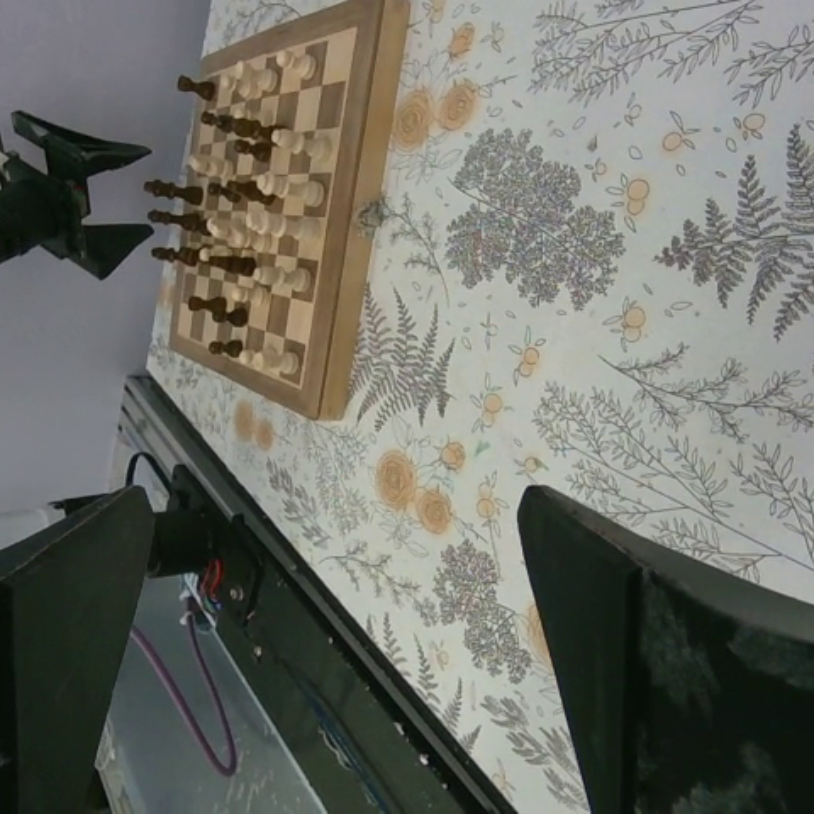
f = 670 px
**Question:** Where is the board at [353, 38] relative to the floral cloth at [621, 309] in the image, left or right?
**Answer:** left

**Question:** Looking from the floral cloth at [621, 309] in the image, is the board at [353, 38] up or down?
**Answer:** up

